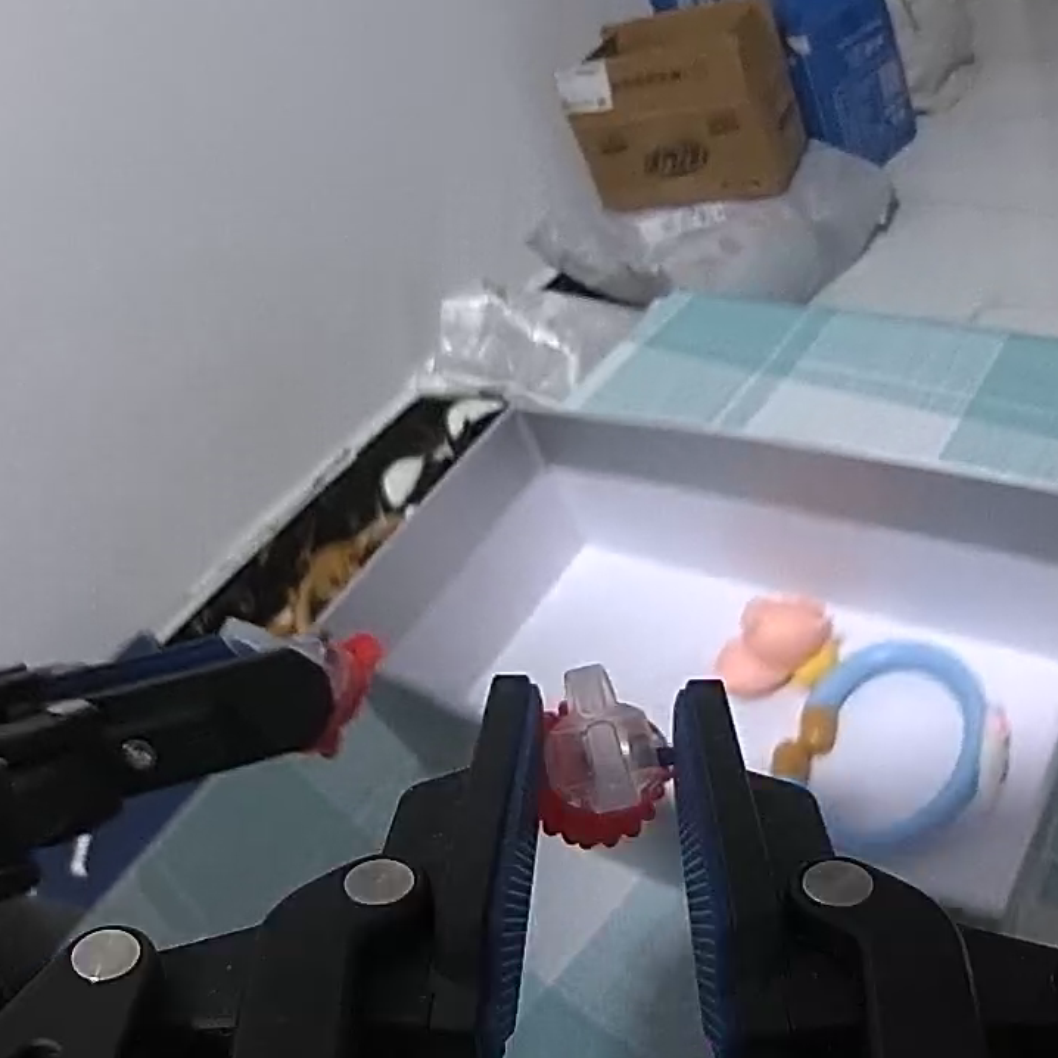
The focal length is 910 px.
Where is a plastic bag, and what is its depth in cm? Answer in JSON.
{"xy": [786, 246], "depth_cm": 107.8}
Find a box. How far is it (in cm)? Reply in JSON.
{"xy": [687, 108], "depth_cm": 106.4}
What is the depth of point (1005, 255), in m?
1.076
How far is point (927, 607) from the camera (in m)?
0.230
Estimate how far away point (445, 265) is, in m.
1.153
